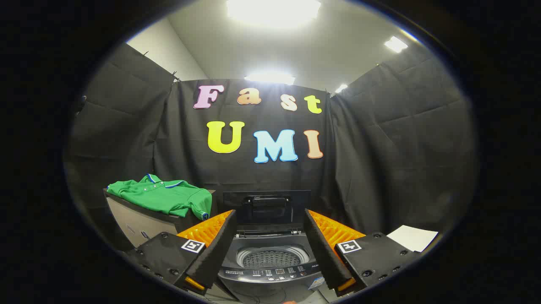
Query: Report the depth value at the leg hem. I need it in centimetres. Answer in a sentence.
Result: I can't tell, because I don't see any leg hem.
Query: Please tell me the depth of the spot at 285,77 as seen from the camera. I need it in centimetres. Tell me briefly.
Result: 245.6 cm from the camera.
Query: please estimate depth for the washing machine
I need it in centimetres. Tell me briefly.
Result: Roughly 40.0 cm from the viewpoint.
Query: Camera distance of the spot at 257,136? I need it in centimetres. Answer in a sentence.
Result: The spot at 257,136 sits about 111.5 cm away.
